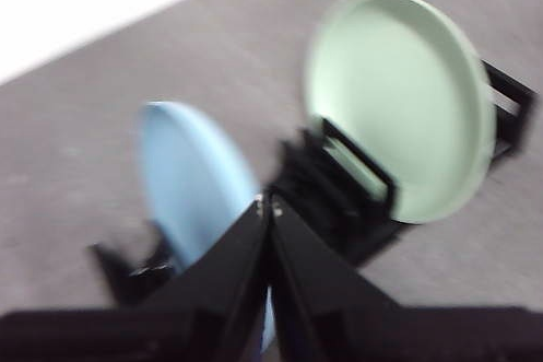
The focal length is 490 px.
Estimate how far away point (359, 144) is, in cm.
48.3
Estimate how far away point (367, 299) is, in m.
0.081
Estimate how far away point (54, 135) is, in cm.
62.5
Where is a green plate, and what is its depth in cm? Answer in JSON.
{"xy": [397, 76], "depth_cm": 45.2}
